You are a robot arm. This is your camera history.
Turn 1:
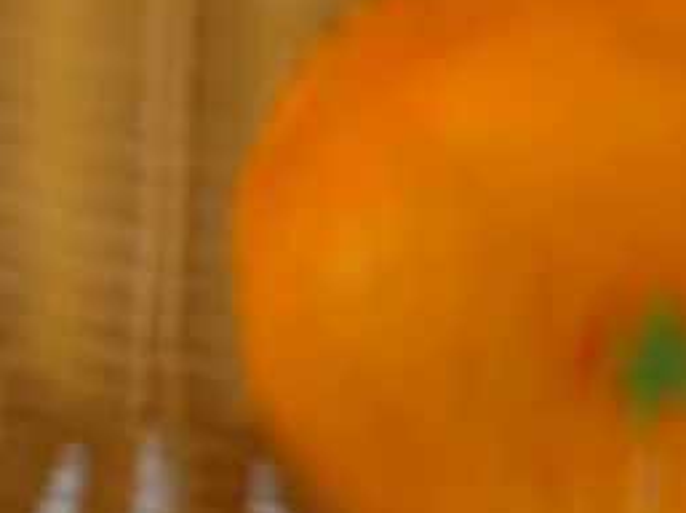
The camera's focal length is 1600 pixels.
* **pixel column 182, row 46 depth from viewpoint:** 19.9 centimetres
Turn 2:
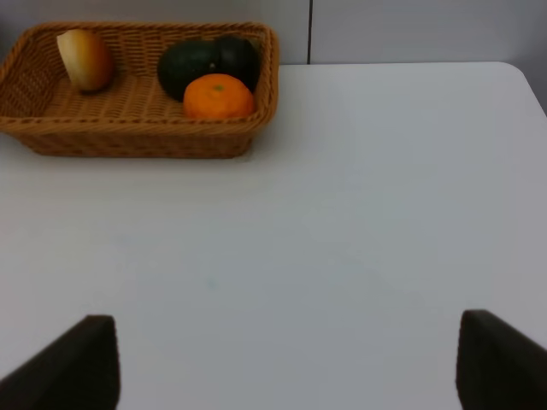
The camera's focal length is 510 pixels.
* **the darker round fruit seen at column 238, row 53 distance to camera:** 56.3 centimetres
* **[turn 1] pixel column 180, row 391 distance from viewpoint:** 20.6 centimetres
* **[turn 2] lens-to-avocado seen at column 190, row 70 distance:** 56.1 centimetres
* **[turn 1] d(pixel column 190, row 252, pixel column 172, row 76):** 2.2 centimetres
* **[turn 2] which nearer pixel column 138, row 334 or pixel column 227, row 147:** pixel column 138, row 334
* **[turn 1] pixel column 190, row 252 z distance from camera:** 20.4 centimetres
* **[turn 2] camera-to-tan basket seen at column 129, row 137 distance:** 52.0 centimetres
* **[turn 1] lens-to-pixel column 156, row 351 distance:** 20.7 centimetres
